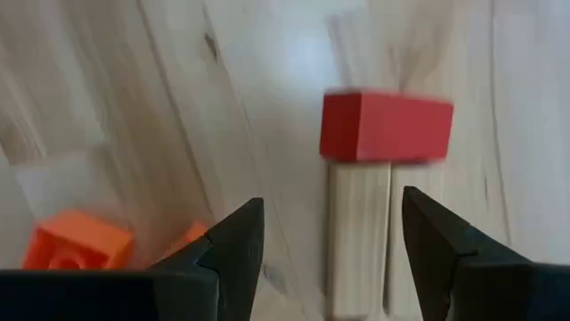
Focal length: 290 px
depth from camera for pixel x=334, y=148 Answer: 0.128 metres or so.
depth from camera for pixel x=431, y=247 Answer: 0.078 metres or so.
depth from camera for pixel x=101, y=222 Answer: 0.131 metres or so.
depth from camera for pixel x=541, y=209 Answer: 0.148 metres or so.
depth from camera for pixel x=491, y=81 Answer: 0.138 metres or so.
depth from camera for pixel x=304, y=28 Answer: 0.128 metres or so.
